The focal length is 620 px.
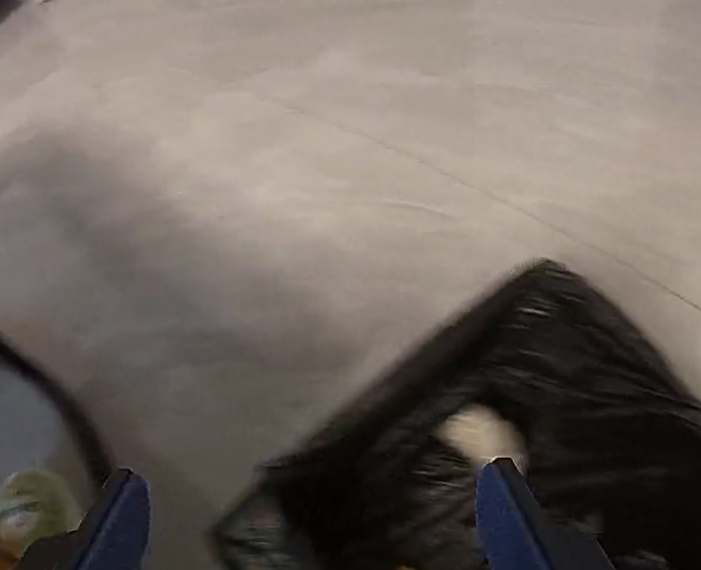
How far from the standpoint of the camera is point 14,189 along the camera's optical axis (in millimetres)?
950

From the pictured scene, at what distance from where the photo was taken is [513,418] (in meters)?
0.510

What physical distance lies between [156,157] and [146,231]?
0.149 metres

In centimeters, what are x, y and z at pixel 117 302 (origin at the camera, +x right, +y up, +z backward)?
(-30.3, -2.1, -76.9)

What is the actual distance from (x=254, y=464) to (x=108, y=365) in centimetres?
23.9

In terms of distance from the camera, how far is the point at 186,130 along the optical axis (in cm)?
93.2

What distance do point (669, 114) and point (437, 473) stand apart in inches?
24.41

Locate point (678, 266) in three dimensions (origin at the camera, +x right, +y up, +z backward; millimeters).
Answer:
(385, 25, -656)

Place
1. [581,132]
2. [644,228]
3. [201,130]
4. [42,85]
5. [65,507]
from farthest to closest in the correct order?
[42,85], [201,130], [581,132], [644,228], [65,507]

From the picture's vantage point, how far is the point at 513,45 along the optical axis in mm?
916

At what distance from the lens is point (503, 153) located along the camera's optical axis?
2.598 feet

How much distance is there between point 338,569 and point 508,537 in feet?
1.519

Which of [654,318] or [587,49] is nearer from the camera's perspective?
[654,318]

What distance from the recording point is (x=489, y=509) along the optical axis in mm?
109

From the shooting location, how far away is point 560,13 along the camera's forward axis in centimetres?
94.9

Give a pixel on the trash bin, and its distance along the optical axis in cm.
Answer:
[668,388], 38.7 cm

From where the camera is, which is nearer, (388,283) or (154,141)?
(388,283)

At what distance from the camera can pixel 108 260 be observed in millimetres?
811
